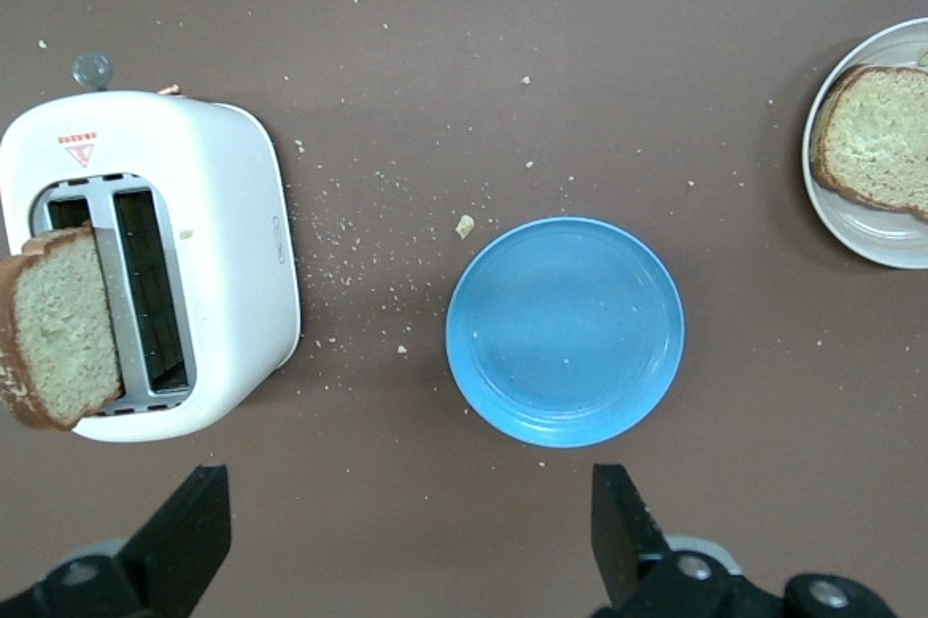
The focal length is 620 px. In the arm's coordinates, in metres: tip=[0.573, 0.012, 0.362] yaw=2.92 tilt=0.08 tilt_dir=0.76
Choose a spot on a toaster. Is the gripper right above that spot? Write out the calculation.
Toaster: pixel (172, 175)
Going straight down, the gripper lands at: (459, 250)
Error right in the image: about -0.165 m
Error up in the image: about 0.073 m
Image right, in the arm's axes = (cos(yaw), sin(yaw)) = (cos(2.92), sin(2.92)) = (-0.976, 0.220)
Image up, in the arm's axes = (-sin(yaw), cos(yaw)) = (-0.220, -0.976)
Move = error right * image right + error up * image up = -0.165 * (-0.976, 0.220) + 0.073 * (-0.220, -0.976) = (0.145, -0.108) m
Goal = tip + move = (0.573, 0.012) + (0.145, -0.108) = (0.718, -0.096) m
Length of the move = sqrt(0.145^2 + (-0.108)^2) = 0.181 m
Lined up (within 0.02 m)? 0.181 >= 0.02, so no
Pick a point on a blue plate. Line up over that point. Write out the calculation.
Blue plate: pixel (564, 318)
Going straight down, the gripper lands at: (459, 250)
Error right in the image: about 0.090 m
Error up in the image: about -0.060 m
Image right, in the arm's axes = (cos(yaw), sin(yaw)) = (cos(2.92), sin(2.92)) = (-0.976, 0.220)
Image up, in the arm's axes = (-sin(yaw), cos(yaw)) = (-0.220, -0.976)
Move = error right * image right + error up * image up = 0.090 * (-0.976, 0.220) + (-0.060) * (-0.220, -0.976) = (-0.075, 0.078) m
Goal = tip + move = (0.573, 0.012) + (-0.075, 0.078) = (0.498, 0.090) m
Length of the move = sqrt((-0.075)^2 + 0.078^2) = 0.108 m
Lined up before moving (within 0.02 m)? 0.108 >= 0.02, so no
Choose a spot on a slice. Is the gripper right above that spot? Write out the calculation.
Slice: pixel (50, 350)
Going straight down, the gripper lands at: (459, 250)
Error right in the image: about -0.215 m
Error up in the image: about -0.018 m
Image right, in the arm's axes = (cos(yaw), sin(yaw)) = (cos(2.92), sin(2.92)) = (-0.976, 0.220)
Image up, in the arm's axes = (-sin(yaw), cos(yaw)) = (-0.220, -0.976)
Move = error right * image right + error up * image up = -0.215 * (-0.976, 0.220) + (-0.018) * (-0.220, -0.976) = (0.214, -0.030) m
Goal = tip + move = (0.573, 0.012) + (0.214, -0.030) = (0.787, -0.018) m
Length of the move = sqrt(0.214^2 + (-0.030)^2) = 0.216 m
Lined up (within 0.02 m)? 0.216 >= 0.02, so no
